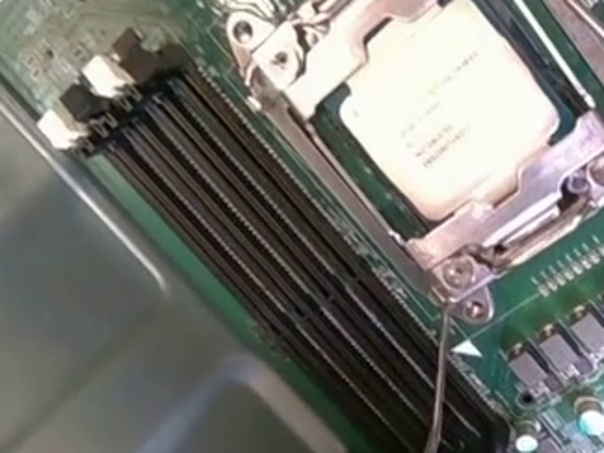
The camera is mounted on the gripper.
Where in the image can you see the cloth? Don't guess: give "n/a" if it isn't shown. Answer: n/a
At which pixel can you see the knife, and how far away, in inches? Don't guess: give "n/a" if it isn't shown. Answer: n/a
